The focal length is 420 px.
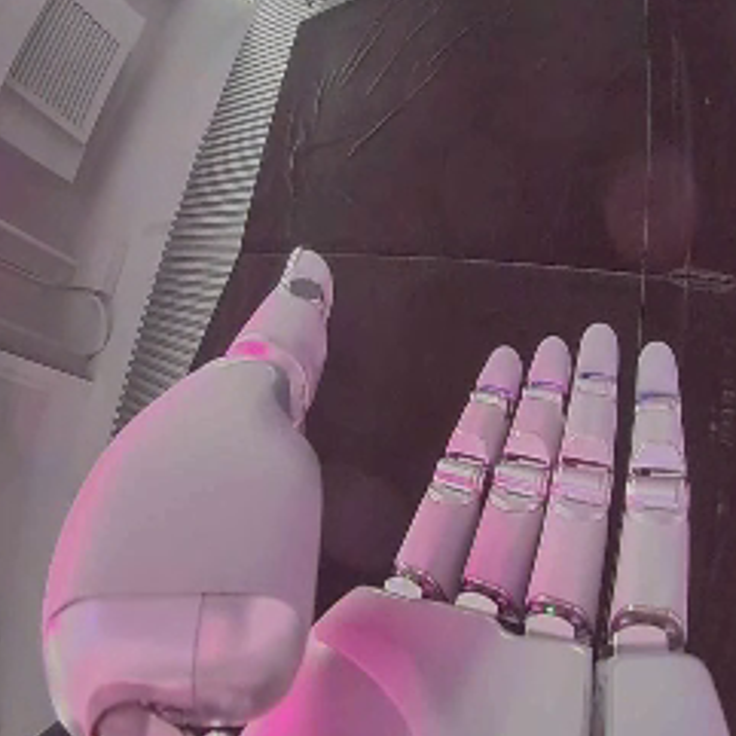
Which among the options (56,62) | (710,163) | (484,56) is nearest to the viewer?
(710,163)

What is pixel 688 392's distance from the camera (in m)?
0.631

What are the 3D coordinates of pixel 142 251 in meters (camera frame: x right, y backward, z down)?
(-0.867, -1.440, -0.353)

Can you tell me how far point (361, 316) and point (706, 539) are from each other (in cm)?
76.5

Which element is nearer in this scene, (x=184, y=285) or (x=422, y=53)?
(x=422, y=53)

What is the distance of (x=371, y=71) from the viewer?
99.8 centimetres

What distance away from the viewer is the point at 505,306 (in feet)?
2.435

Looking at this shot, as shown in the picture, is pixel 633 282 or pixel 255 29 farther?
pixel 255 29

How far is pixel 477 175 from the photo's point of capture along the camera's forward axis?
0.820 m

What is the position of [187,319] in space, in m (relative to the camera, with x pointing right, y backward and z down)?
(-0.546, -1.193, -0.117)

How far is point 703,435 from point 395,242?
69.2cm

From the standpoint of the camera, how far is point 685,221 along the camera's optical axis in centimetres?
63.4

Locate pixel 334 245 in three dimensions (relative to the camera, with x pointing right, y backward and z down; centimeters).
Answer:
(-7.8, -95.1, -22.8)

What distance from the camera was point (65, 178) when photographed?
124.3 cm

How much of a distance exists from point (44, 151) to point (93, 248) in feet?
1.167

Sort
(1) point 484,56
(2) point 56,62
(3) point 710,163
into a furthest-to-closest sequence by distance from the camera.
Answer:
(2) point 56,62, (1) point 484,56, (3) point 710,163

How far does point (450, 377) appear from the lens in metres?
0.736

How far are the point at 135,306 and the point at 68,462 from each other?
0.543 meters

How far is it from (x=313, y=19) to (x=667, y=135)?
3.512 feet

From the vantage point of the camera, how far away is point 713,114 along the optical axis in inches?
24.57

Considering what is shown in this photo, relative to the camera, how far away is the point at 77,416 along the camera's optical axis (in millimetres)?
1341

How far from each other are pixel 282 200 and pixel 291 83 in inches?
13.35
